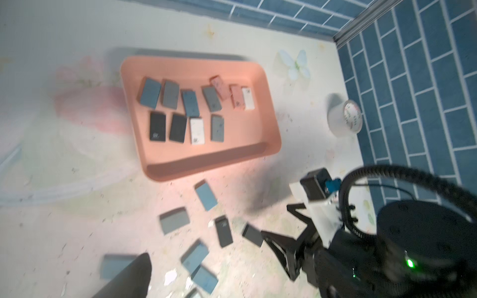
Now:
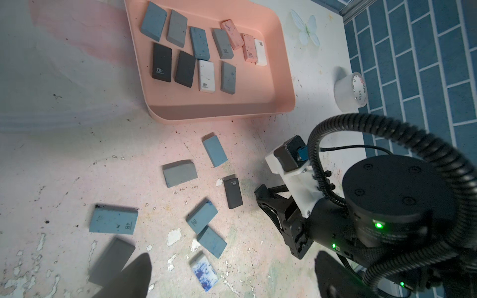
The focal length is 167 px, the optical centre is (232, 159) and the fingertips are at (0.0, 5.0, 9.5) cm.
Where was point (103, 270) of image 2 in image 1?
out of view
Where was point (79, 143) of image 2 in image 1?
[91, 206]
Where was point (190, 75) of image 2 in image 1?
[182, 133]
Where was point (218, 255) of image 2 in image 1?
[211, 291]
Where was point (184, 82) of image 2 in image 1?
[177, 140]
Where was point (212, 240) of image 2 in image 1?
[204, 278]
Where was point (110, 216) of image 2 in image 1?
[116, 264]
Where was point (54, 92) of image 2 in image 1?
[72, 167]
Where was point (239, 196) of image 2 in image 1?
[230, 234]
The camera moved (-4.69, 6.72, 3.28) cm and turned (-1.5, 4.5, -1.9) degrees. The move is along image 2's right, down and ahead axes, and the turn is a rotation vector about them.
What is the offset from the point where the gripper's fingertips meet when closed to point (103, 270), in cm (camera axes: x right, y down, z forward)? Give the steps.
In image 1: out of view, so can't triangulate
Depth by eye ≈ 19.1 cm
Right of the camera ≈ -14.9 cm
Down from the camera ≈ 11.9 cm
From the fingertips = (right, down, depth) - fingertips = (-14.9, 11.9, 19.1) - (0.0, 5.0, 9.5) = (-14.9, 6.9, 9.6) cm
Between the fingers? no
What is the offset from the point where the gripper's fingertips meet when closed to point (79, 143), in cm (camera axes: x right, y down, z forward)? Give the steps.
In image 1: (91, 206)
Lens distortion: small, but non-square pixels can throw off triangulation
Depth by eye ≈ 19.4 cm
Right of the camera = (x - centre x) * depth / focal length = (79 - 232) * 19.4 / 167 = -17.8 cm
Down from the camera = (y - centre y) * depth / focal length = (143 - 159) * 19.4 / 167 = -1.9 cm
From the fingertips = (right, down, depth) - fingertips = (-17.8, -1.9, 19.4) - (0.0, 5.0, 9.5) = (-17.8, -6.9, 9.9) cm
Between the fingers? no
